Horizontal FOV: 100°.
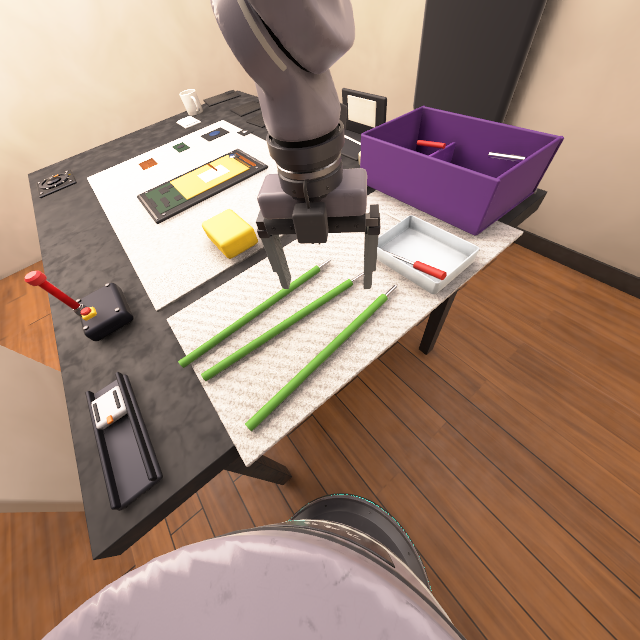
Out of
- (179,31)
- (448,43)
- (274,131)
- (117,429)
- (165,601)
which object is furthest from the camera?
(179,31)

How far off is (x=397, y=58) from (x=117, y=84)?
5.998ft

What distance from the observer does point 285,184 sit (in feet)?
0.836

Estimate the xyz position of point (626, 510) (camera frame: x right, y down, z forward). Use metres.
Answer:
(0.955, 0.594, 0.836)

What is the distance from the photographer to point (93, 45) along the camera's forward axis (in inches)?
65.06

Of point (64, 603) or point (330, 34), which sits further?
point (64, 603)

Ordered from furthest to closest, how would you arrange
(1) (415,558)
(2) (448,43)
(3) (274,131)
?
(2) (448,43) > (1) (415,558) > (3) (274,131)

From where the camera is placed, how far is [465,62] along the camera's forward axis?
3.842 feet

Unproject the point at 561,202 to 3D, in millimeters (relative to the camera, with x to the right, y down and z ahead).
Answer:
(1132, -551, 1257)

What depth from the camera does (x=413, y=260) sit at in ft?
1.855

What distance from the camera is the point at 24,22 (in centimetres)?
146.6

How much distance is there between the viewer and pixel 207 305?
1.894 feet

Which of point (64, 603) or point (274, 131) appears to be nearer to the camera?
point (274, 131)

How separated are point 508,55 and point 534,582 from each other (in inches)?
71.78

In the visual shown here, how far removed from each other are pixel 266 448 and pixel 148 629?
0.824ft

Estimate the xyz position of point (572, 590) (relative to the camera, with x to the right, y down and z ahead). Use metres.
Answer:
(0.713, 0.764, 0.757)

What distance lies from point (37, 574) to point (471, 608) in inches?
56.98

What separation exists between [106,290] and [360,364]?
0.594 meters

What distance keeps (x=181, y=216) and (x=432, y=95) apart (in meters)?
1.394

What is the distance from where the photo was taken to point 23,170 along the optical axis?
1777mm

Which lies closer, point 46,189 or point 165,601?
point 165,601

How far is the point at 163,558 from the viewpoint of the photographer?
6.44 inches

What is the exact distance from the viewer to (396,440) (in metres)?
1.036
